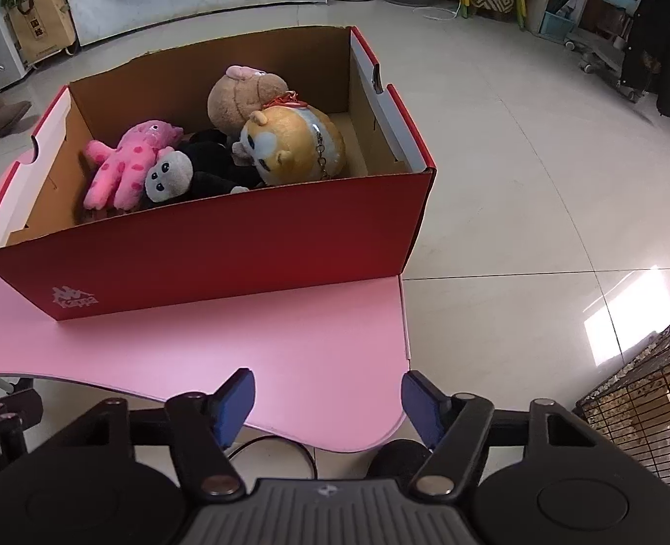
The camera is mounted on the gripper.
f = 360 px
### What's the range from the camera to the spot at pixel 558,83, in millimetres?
It's roughly 1098 millimetres from the lens.

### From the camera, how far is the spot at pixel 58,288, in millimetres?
Looks like 226 millimetres.

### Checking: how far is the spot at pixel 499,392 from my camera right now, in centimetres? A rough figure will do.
The depth is 52 centimetres.

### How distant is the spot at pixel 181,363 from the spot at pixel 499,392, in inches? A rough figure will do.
About 19 inches, straight-line.

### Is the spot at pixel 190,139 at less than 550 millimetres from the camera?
Yep.

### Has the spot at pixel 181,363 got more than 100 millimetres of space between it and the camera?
Yep.

